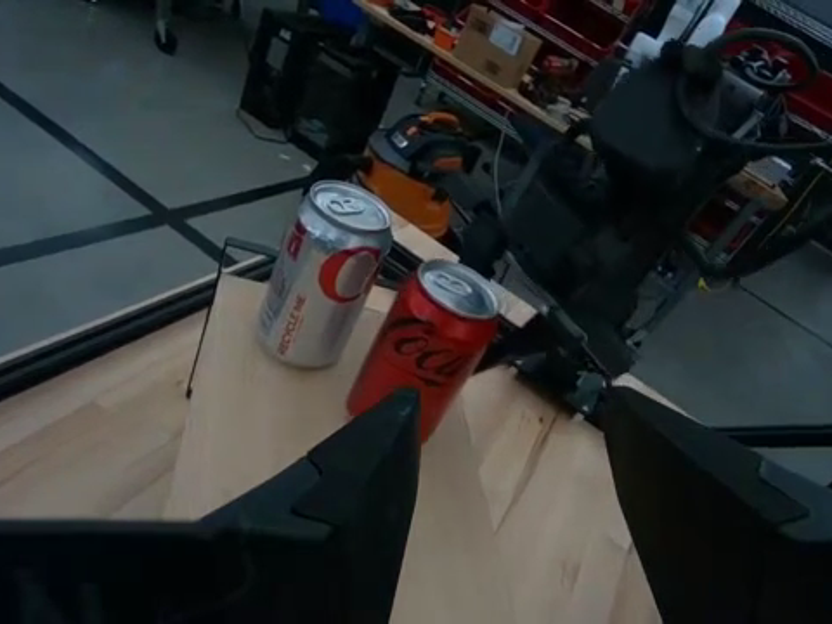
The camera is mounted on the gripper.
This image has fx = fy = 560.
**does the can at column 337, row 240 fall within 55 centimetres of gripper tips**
Yes

